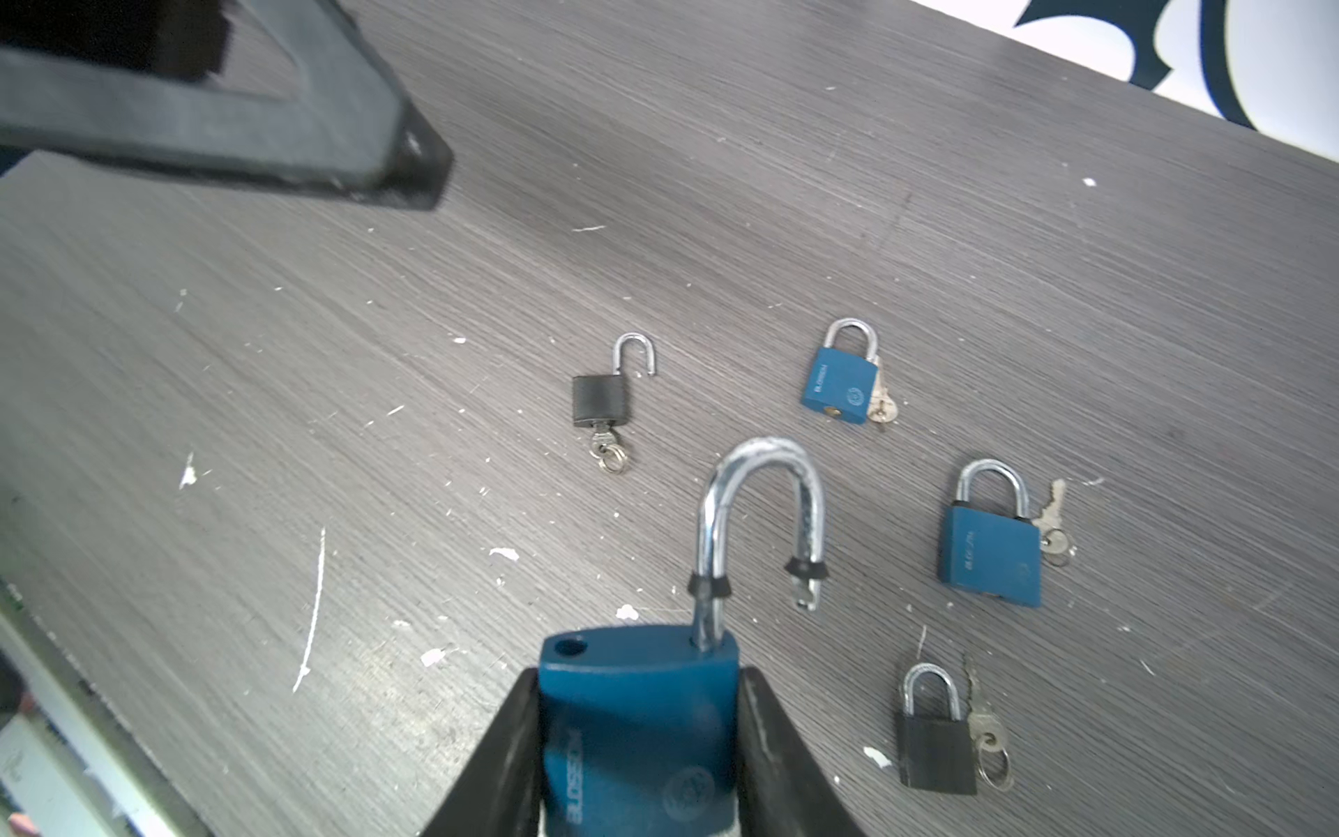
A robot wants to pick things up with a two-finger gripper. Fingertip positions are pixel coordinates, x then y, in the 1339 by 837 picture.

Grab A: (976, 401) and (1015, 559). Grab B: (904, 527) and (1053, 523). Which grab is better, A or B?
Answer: B

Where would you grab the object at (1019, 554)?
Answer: [[919, 511], [1045, 544]]

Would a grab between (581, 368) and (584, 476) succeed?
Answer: Yes

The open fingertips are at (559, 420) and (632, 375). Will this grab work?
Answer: Yes

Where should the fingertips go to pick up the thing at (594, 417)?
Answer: [[559, 425], [646, 421]]

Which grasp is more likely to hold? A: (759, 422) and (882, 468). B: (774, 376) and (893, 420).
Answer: B

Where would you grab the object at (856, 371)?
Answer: [[789, 372], [883, 407]]

